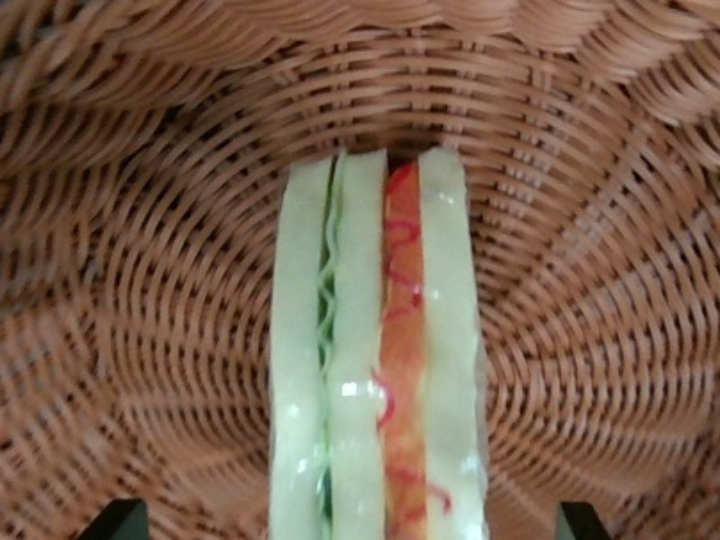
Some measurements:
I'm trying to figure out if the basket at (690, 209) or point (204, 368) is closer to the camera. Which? Closer: the basket at (690, 209)
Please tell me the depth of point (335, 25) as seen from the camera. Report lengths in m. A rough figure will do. 0.18 metres, roughly.
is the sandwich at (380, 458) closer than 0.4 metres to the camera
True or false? True
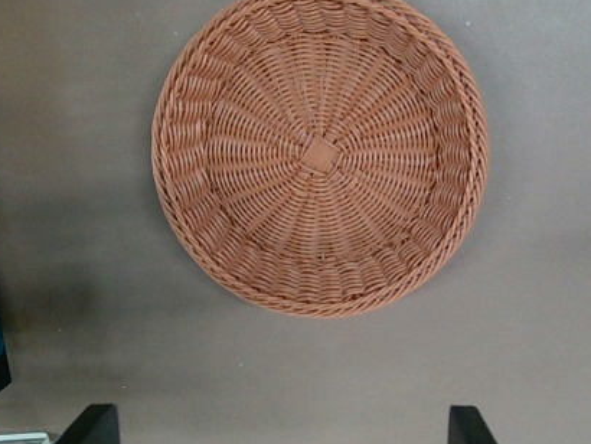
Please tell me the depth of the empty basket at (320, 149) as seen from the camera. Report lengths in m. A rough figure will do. 0.53 metres, roughly.
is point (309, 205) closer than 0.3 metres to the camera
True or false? False
